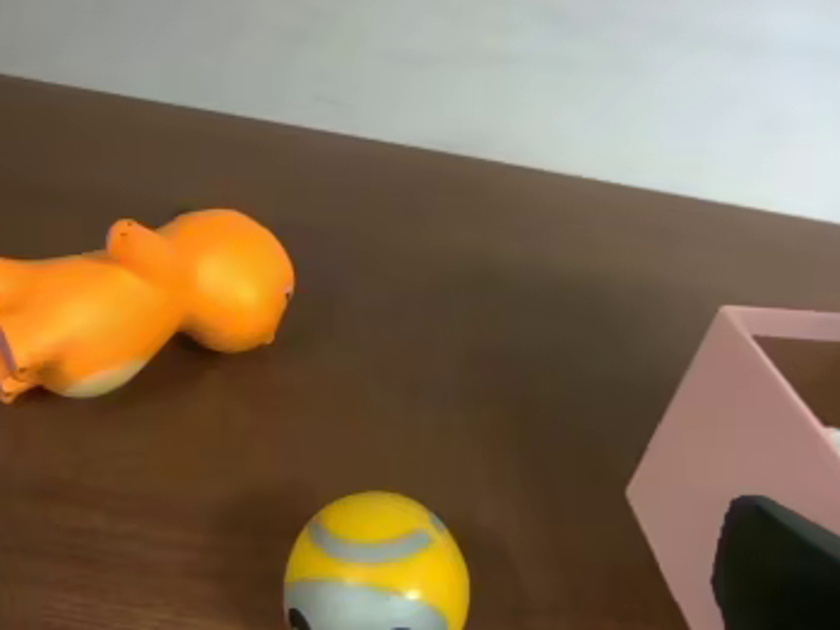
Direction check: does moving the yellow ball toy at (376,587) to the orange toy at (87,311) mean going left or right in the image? Left.
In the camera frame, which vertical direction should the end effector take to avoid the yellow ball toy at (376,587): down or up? Up.
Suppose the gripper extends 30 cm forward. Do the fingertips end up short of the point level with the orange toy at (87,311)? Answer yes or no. No.
